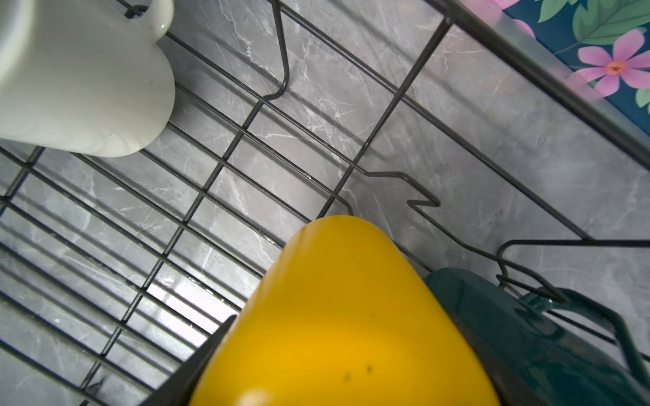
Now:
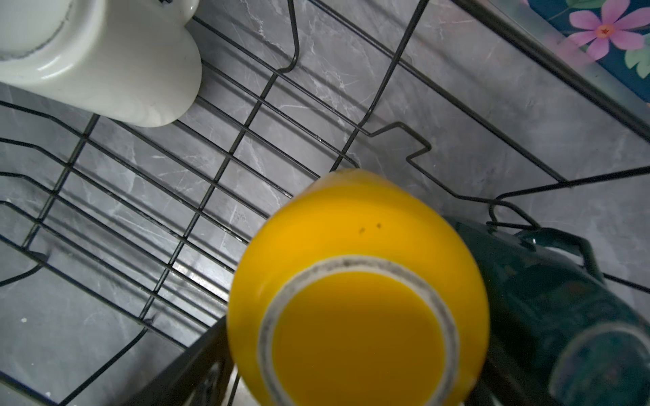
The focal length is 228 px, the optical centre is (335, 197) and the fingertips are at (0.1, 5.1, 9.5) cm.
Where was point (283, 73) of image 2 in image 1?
[270, 100]
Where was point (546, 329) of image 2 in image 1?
out of view
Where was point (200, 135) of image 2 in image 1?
[170, 167]
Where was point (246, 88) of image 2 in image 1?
[226, 116]
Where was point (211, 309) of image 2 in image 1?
[172, 368]
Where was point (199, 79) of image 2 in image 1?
[171, 104]
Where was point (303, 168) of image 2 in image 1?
[289, 209]
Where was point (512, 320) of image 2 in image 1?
out of view
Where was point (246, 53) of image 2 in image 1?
[228, 77]
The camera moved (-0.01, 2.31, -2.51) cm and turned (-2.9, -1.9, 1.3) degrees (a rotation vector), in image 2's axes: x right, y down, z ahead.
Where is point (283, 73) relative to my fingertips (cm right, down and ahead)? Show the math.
Match in image 1: (270, 100)
Lens distortion: small, but non-square pixels can throw off triangulation
Depth ≈ 20.5 cm
Right of the camera ≈ -4.7 cm
Down from the camera ≈ -10.4 cm
From the fingertips = (right, down, depth) - fingertips = (-4.7, -10.4, 20.5) - (0.1, 5.1, 9.5) = (-4.8, -15.5, 11.0) cm
If I closed now, would that point be between the fingertips? no
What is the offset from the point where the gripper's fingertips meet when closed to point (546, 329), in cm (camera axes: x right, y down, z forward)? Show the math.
Match in image 1: out of view, so can't triangulate
Depth ≈ 8.4 cm
Right of the camera ≈ 7.8 cm
Down from the camera ≈ 4.6 cm
From the fingertips = (right, down, depth) - fingertips = (7.8, 4.6, 8.4) - (0.1, 5.1, 9.5) = (7.7, -0.5, -1.1) cm
If I closed now, would that point be between the fingertips? no
